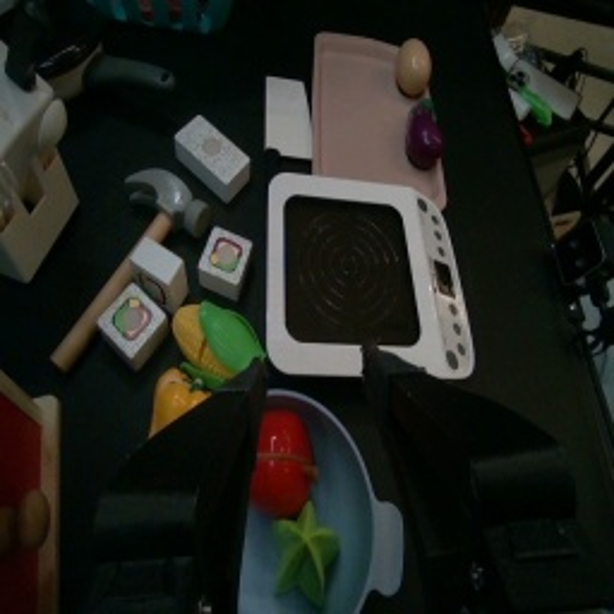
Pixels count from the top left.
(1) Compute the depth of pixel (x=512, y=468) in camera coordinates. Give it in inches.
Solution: Around 2.9 in.
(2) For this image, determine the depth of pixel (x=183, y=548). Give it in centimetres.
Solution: Around 6.9 cm.
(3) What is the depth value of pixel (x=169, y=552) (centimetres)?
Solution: Around 6.9 cm.
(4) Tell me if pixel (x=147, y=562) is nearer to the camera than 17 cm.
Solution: Yep.
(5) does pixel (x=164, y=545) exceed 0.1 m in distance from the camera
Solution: Nope.
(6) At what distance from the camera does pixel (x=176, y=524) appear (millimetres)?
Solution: Around 69 mm.
